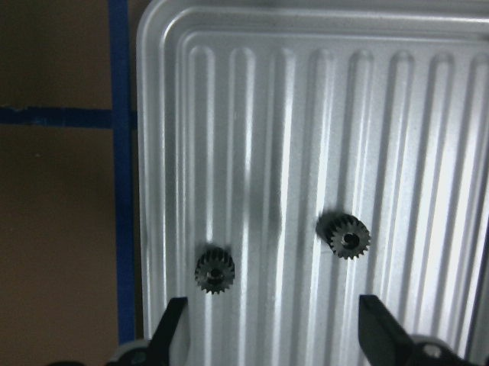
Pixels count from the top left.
**Estimate depth: the bearing gear near [215, 270].**
That's 19.5 cm.

**Looking at the picture, what's the actual width of the bearing gear near [215, 270]?**
Around 2.3 cm, I'd say.

